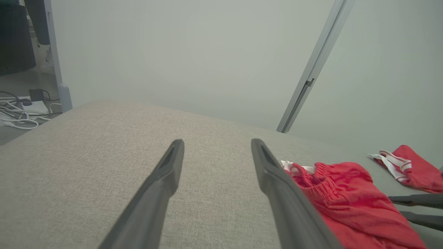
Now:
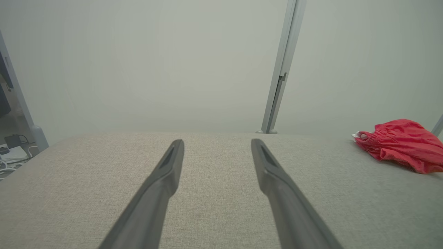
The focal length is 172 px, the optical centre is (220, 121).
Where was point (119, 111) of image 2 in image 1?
[145, 85]
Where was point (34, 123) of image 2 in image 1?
[63, 81]
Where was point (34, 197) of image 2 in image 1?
[74, 146]
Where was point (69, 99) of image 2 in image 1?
[101, 64]
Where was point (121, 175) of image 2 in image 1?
[153, 142]
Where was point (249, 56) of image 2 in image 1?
[281, 55]
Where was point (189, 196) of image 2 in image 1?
[216, 173]
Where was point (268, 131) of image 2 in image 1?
[282, 133]
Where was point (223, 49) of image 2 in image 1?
[257, 44]
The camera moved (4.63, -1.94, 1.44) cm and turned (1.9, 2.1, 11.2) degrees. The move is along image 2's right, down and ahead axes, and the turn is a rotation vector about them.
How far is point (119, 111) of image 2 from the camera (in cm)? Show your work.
In image 1: (145, 85)
Lens distortion: small
Corrected for the turn = (145, 85) rotated by (-1.9, -2.1, -11.2) degrees = (133, 106)
Shift in x = 133 - 119 = 14 px
Pixels from centre = 133 - 220 = -87 px
Depth = (focal length * move right - pixels from centre * move ahead) / shift = (172 * 4.63 - (-87) * 1.44) / 14 = (796.36 - (-125.28)) / 14 = 921.64 / 14 = 65.8 cm
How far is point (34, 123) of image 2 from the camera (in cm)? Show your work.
In image 1: (63, 81)
Lens distortion: too large to triangulate
Depth ≈ 61.3 cm
